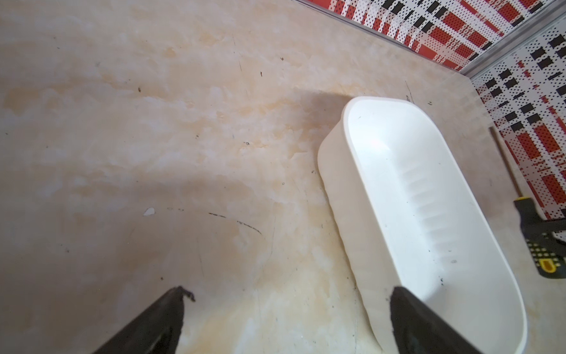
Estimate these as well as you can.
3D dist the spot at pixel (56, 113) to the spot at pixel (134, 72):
7 centimetres
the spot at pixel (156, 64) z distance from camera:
21 centimetres
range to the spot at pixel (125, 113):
18 centimetres
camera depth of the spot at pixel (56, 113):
16 centimetres
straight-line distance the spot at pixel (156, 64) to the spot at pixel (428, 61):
62 centimetres
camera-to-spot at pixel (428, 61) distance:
55 centimetres
